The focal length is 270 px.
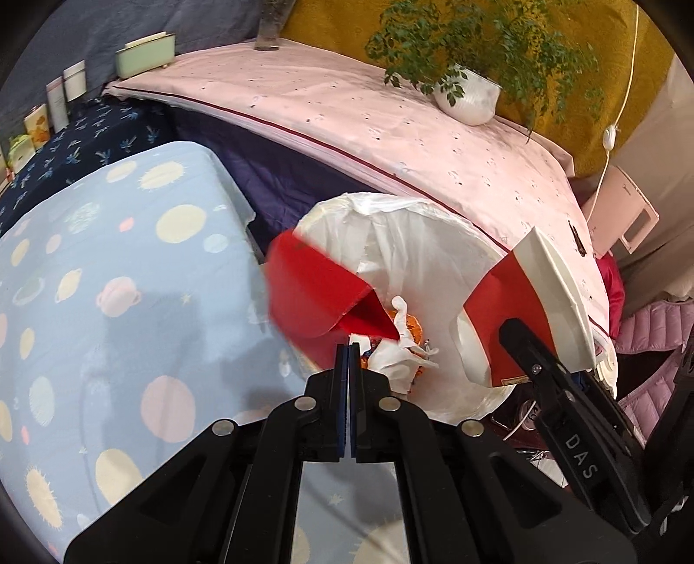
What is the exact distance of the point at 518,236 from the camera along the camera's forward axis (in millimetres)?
286

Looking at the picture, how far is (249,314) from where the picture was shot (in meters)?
0.193

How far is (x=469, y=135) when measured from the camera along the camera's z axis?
0.476 m

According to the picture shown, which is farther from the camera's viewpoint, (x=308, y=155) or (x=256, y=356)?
(x=308, y=155)

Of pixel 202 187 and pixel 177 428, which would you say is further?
pixel 202 187

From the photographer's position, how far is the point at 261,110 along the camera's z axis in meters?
0.316

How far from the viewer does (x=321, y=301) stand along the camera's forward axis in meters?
0.129

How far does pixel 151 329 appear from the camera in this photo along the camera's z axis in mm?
165

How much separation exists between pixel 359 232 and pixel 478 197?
165mm

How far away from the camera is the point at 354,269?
35.9 centimetres

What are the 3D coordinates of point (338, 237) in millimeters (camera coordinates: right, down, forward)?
(-11, -48, 291)

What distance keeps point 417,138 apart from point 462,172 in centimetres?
9.6

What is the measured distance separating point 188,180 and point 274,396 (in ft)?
0.847

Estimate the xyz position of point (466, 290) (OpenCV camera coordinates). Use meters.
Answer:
(0.153, 0.011, 0.321)

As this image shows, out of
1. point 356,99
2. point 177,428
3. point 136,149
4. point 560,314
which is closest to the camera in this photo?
point 560,314

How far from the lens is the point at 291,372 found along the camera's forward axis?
17.7 centimetres

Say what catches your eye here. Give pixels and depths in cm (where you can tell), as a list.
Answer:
- blue dotted cloth [109,282]
- red carton [312,295]: 13.3 cm

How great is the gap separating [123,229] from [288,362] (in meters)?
0.224
